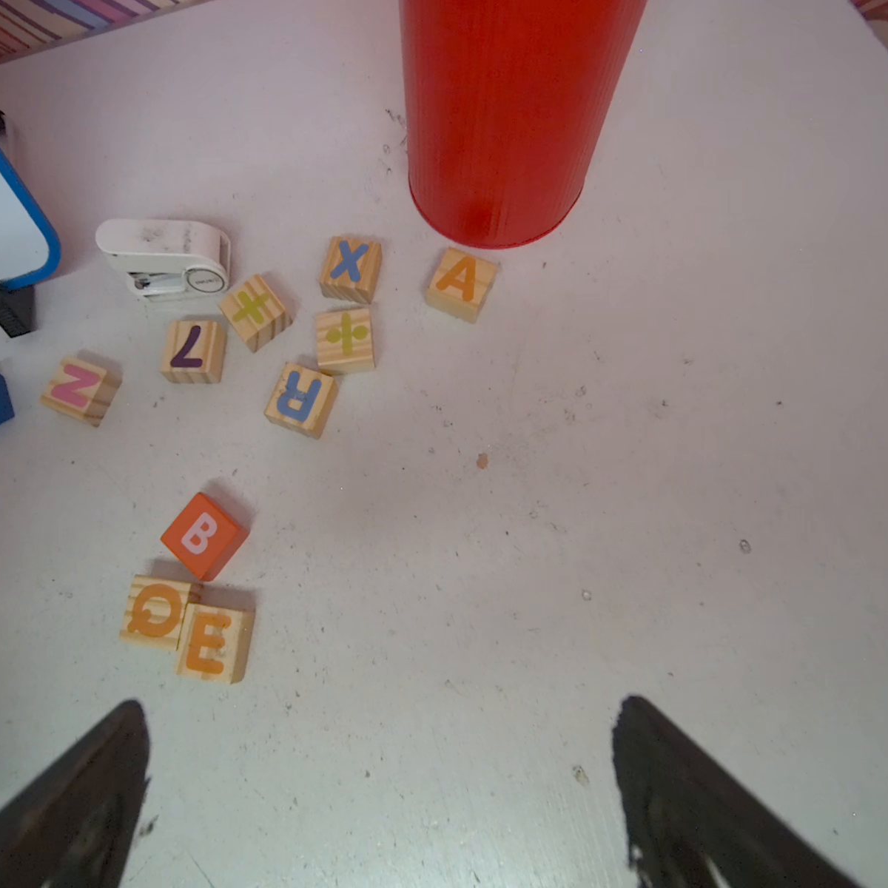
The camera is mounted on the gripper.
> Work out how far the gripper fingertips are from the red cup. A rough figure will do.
23cm from the fingertips.
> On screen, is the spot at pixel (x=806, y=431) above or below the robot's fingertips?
The spot at pixel (x=806, y=431) appears above the robot's fingertips in the image.
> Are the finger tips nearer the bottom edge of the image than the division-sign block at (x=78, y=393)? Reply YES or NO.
YES.
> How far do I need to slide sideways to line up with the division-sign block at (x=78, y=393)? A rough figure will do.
18cm left to line up with the division-sign block at (x=78, y=393).
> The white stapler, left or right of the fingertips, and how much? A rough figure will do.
Close to 12cm left.
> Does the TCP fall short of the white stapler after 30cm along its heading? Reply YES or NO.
NO.
